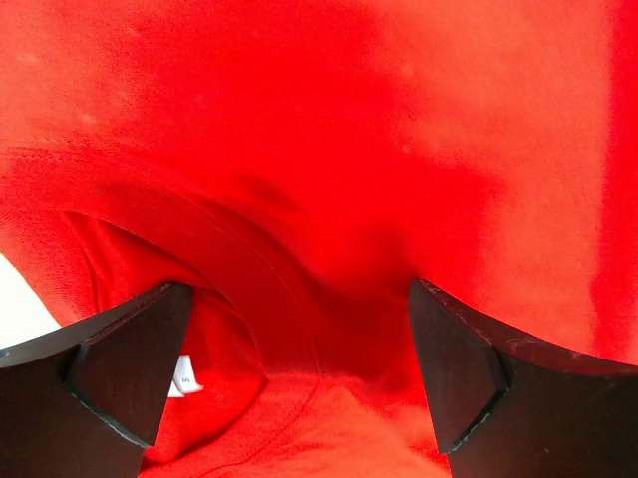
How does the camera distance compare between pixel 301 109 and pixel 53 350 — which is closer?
pixel 53 350

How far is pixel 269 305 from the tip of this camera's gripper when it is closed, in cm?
1.3

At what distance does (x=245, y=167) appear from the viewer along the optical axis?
12.7cm

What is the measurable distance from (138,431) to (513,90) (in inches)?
5.92

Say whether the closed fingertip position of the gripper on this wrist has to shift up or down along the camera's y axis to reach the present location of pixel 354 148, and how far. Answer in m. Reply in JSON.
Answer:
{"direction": "up", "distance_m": 0.048}

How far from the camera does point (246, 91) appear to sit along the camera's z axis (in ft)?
0.395

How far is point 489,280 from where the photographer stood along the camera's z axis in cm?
15.0

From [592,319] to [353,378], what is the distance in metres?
0.102

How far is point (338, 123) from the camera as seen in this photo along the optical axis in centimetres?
12.5

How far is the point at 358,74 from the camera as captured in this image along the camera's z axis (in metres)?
0.119

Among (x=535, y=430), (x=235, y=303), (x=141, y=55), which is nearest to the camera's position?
(x=535, y=430)

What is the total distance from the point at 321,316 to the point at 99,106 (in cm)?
10.2

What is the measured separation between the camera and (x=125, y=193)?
0.415 feet

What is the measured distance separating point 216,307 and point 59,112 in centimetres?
8.2

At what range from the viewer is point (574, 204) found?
5.42 inches

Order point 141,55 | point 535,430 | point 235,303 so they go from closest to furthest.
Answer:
point 535,430 < point 141,55 < point 235,303

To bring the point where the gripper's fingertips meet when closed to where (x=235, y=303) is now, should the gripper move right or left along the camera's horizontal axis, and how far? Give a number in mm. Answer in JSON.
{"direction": "left", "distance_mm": 23}

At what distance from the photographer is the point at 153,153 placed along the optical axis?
12.3 centimetres

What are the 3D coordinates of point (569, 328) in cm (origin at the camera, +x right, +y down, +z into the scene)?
(10.8, 3.6, 16.1)

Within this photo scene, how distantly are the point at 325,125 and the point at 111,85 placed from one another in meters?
0.066

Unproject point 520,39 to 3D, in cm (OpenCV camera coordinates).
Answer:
(6.2, -6.0, 11.5)

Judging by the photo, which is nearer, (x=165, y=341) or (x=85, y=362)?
(x=85, y=362)

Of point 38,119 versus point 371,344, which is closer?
point 38,119

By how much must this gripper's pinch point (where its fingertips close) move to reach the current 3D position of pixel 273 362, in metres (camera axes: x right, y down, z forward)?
(-0.010, 0.031, 0.004)

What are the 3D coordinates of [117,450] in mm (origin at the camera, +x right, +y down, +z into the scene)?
(-49, 52, 97)

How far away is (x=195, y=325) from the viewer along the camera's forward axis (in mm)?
148

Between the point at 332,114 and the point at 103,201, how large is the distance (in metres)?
0.079
